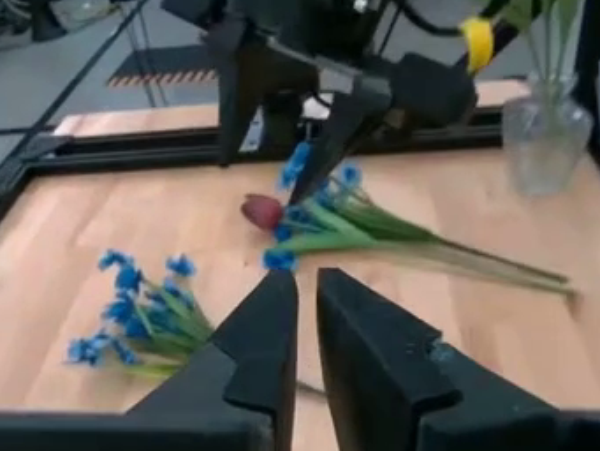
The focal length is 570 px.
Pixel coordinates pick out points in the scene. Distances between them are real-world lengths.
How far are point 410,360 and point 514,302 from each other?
50.0 centimetres

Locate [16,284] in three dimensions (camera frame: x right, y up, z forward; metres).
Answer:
(-0.317, -0.066, 0.614)

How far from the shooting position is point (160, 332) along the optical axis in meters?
0.512

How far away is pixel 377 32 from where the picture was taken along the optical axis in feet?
1.045

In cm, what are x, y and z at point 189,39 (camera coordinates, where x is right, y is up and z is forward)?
(-69.5, 115.9, 346.8)

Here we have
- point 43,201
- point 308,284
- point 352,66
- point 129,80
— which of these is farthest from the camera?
point 129,80

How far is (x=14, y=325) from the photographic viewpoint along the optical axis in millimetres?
565

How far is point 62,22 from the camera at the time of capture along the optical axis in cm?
404.9

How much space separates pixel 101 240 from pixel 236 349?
634mm

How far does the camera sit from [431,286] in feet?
1.834

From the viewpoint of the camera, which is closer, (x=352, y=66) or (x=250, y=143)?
(x=352, y=66)

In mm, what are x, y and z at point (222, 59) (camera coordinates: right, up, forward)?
(-45, 96, 324)

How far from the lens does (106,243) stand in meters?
0.656

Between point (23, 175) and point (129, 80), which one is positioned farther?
point (129, 80)

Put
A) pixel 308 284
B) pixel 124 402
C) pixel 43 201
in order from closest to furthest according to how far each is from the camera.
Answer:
pixel 124 402, pixel 308 284, pixel 43 201

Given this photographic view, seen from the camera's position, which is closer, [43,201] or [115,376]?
[115,376]

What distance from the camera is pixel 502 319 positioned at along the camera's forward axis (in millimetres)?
519

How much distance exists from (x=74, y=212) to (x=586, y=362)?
586 mm

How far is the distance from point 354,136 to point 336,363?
231 millimetres

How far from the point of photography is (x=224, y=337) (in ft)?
0.250

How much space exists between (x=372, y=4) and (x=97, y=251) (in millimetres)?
475

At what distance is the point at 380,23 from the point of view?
1.031ft

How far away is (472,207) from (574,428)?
2.070ft
